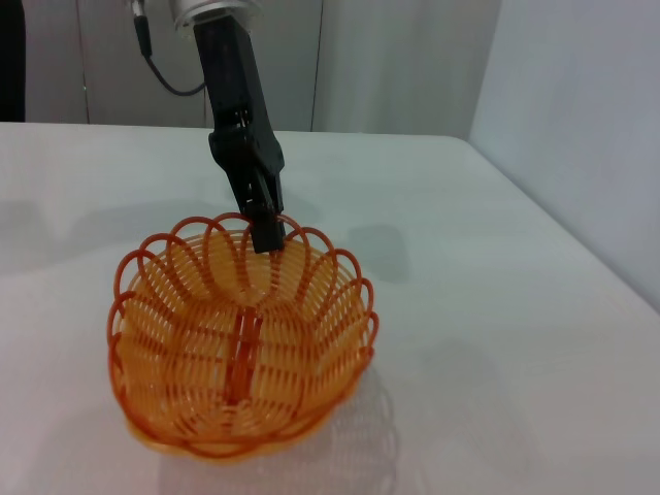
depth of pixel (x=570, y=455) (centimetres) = 39.9
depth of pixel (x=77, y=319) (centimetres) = 44.8
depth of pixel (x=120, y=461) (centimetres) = 35.3
